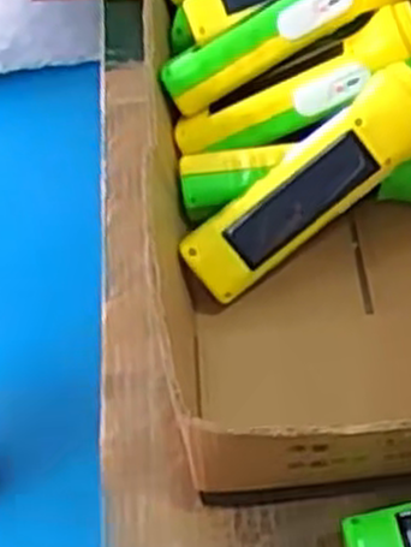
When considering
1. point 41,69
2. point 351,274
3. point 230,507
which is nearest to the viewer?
point 230,507

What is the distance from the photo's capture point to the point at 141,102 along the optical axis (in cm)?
66.5

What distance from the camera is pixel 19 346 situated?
1.732m

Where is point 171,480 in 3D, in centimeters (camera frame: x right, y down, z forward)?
(-1.7, 10.5, 50.1)

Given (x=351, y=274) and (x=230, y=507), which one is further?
(x=351, y=274)

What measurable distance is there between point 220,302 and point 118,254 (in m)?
0.090

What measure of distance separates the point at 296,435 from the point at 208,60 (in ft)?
0.832

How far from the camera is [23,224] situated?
5.605 feet

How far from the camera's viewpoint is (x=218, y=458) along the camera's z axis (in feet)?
1.430

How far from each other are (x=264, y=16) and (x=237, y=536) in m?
0.296

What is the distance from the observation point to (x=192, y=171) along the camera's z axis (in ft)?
1.838

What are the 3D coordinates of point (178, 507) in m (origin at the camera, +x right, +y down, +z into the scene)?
(-0.013, 0.116, 0.486)

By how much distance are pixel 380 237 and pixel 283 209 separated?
79 mm

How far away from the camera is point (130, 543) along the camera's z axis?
477 mm

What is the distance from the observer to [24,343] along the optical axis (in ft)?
5.659

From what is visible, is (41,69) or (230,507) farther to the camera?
(41,69)

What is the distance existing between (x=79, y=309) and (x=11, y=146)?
0.312 m

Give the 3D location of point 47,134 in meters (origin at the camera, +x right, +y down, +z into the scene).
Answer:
(-0.269, -0.239, 1.658)

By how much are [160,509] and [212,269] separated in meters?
0.127

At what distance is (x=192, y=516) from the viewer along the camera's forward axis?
1.583 ft

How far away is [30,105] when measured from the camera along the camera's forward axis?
166.1 cm

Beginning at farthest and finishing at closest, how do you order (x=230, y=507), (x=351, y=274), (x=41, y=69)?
(x=41, y=69) → (x=351, y=274) → (x=230, y=507)
